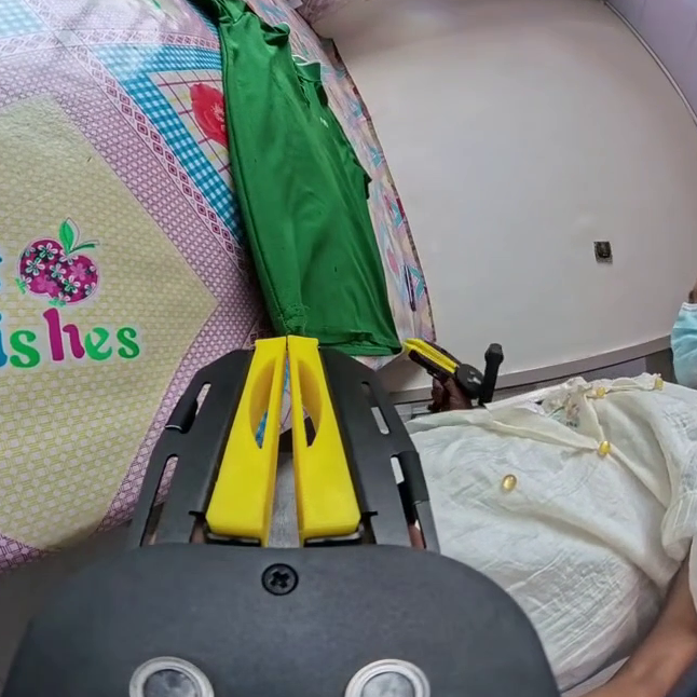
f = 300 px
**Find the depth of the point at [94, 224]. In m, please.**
0.109

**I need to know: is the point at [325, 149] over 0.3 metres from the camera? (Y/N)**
Y.

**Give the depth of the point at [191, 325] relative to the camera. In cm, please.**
17.1

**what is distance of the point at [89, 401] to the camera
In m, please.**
0.100

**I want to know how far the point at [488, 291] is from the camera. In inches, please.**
58.0

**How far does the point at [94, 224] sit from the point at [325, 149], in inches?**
22.1

